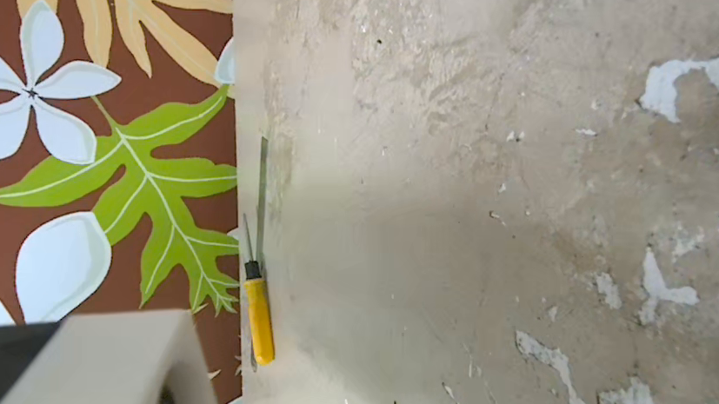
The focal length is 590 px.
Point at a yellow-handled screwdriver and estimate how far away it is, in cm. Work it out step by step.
Location: (255, 287)
Edges: (245, 219), (266, 365)
Apparent span = √((266 − 245)² + (365 − 219)²) = 148 px
Real span ≈ 14.8 cm
Depth = focal length × real span / apparent span = 590 × 14.8 / 148 = 59.0 cm
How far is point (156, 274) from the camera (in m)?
0.638
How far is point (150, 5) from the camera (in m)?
0.619
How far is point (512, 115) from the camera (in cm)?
24.0
